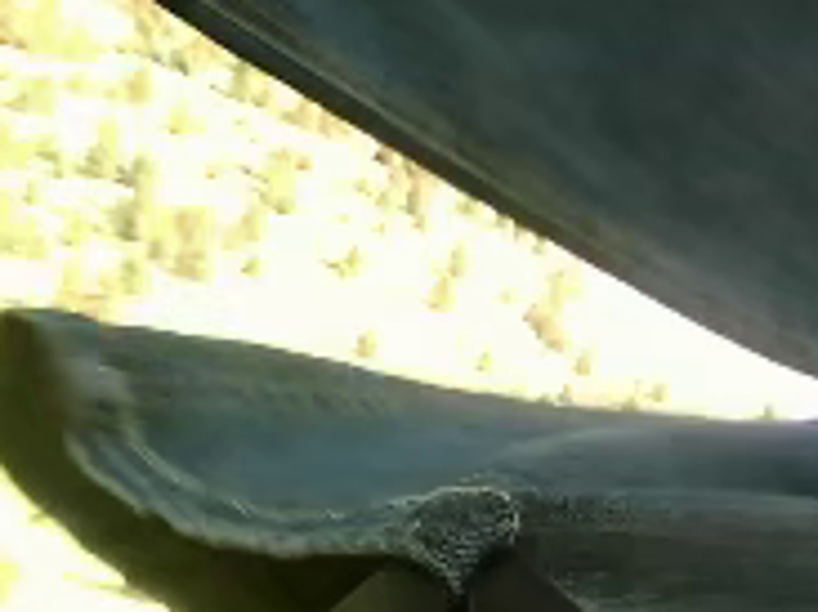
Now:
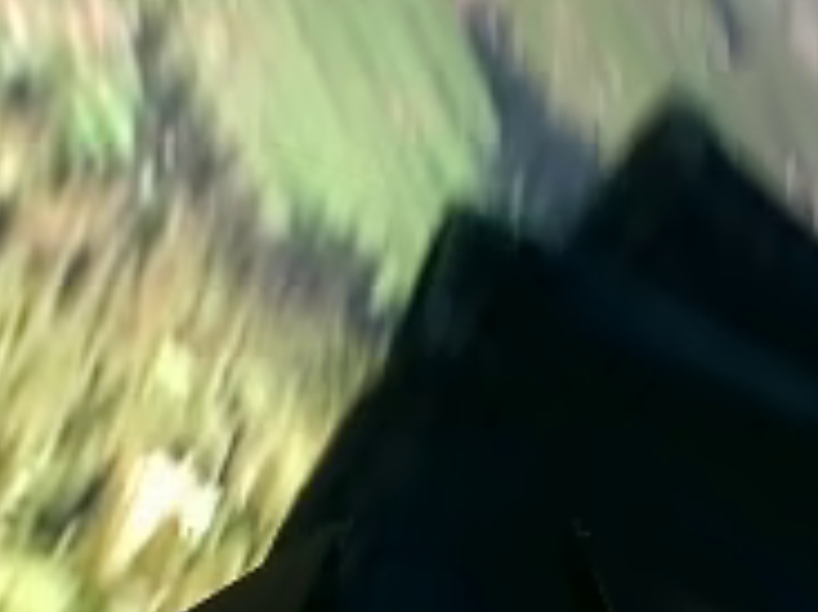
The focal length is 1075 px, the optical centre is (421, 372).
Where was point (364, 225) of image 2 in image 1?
out of view
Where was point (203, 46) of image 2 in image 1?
out of view
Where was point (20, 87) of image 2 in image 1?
out of view
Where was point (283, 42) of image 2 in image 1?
out of view
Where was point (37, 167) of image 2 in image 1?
out of view
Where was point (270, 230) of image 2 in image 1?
out of view
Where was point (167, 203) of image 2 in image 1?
out of view
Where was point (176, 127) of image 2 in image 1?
out of view
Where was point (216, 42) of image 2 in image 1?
out of view
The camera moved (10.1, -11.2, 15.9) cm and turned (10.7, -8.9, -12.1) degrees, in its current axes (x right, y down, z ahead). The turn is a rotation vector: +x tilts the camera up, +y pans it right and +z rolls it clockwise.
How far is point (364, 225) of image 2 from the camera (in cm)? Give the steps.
Match in image 1: out of view, so can't triangulate
Estimated depth ≈ 36.2 cm
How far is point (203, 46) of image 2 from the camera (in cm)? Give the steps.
Match in image 1: out of view, so can't triangulate
Estimated depth ≈ 35.0 cm
